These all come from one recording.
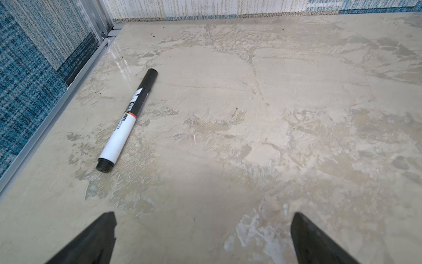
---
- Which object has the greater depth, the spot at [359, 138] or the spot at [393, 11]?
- The spot at [393, 11]
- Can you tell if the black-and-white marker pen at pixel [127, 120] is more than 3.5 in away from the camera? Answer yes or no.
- Yes
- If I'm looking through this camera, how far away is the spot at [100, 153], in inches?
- Approx. 7.7 in
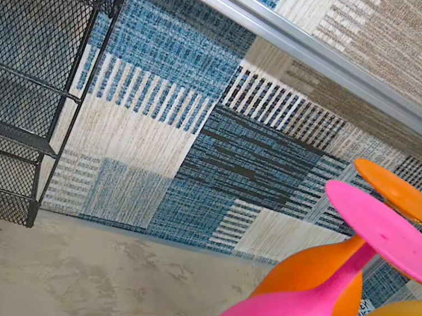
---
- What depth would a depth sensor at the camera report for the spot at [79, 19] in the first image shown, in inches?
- Approx. 13.6 in
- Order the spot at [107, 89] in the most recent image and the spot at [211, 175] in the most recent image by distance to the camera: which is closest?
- The spot at [107, 89] in the most recent image
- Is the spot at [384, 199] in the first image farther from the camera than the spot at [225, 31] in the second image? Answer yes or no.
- No
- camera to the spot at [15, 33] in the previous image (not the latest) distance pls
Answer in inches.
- Approx. 9.3 in
